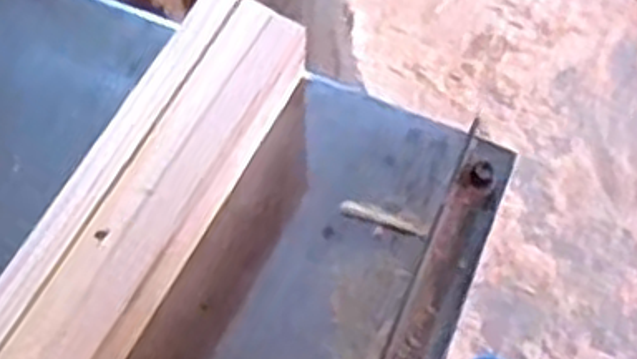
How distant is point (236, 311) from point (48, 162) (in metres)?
0.129

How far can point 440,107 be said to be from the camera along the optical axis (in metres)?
1.424

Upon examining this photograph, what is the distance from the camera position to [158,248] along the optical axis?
1.590 ft

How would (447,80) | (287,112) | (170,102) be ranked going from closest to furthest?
1. (170,102)
2. (287,112)
3. (447,80)

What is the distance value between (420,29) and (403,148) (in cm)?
93.1

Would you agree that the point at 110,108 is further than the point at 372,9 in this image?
No

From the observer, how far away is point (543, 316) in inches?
51.30

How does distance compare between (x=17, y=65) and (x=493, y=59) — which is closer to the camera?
(x=17, y=65)

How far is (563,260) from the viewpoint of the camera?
1329 millimetres

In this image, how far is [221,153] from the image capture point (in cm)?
50.6

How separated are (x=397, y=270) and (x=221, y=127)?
112 mm

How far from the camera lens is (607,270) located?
1.327 metres

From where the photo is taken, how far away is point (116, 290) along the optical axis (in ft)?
1.554

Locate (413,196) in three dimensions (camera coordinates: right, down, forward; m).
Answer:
(0.049, 0.009, 0.537)

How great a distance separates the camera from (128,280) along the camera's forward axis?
18.75 inches

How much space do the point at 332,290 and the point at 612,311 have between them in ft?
2.872

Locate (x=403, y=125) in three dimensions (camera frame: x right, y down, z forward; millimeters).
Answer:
(45, -29, 555)

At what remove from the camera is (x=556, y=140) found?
139.8 centimetres

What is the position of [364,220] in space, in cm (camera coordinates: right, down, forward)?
(2.3, 2.0, 53.2)

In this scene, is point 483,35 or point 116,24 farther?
point 483,35

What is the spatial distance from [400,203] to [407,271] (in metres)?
0.036

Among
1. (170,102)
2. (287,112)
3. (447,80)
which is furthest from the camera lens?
(447,80)

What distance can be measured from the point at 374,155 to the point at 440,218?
0.163 ft
